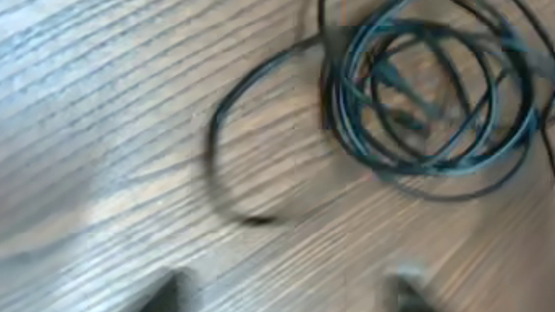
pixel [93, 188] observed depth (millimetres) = 254
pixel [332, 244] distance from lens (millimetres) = 335
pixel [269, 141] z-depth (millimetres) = 300
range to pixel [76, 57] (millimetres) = 241
